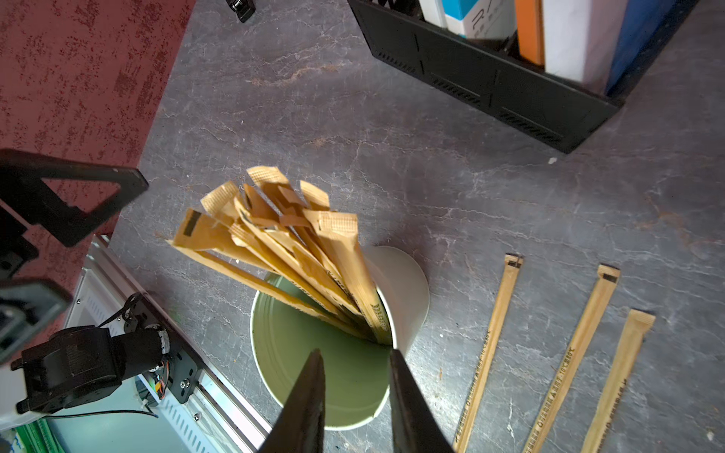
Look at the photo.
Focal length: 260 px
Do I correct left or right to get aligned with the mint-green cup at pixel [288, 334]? left
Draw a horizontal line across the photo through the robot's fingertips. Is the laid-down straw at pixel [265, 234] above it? yes
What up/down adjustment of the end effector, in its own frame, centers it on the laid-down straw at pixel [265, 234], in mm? 35 mm up
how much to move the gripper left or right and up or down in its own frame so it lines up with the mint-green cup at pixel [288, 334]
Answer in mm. 56 mm left / 74 mm down
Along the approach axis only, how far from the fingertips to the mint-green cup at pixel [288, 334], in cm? 7.9 cm
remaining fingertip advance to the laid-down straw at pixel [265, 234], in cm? 3.2 cm
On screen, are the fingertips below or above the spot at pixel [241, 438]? above
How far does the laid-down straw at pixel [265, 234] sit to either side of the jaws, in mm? 40 mm left
